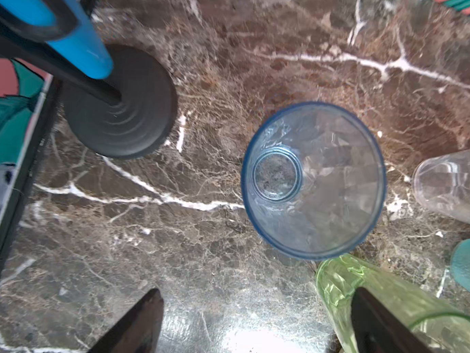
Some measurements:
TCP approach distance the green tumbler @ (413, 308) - 1.1 inches
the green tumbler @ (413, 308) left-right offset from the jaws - Right: 3.8 inches
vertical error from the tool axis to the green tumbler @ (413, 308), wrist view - Down: 1.8 inches
